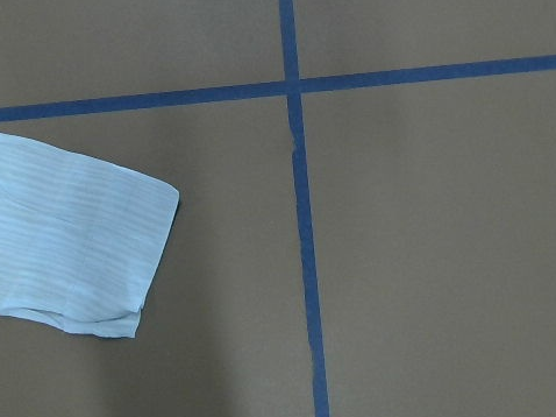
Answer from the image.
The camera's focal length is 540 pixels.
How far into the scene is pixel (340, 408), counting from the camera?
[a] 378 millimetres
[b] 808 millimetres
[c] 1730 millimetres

a

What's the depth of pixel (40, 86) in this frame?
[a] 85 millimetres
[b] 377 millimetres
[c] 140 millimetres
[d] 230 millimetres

b

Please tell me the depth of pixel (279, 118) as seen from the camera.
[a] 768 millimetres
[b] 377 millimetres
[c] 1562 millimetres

b

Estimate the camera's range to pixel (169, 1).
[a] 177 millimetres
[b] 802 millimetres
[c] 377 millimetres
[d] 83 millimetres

c

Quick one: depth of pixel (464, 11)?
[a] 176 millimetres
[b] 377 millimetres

b

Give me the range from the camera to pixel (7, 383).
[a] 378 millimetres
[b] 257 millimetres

a

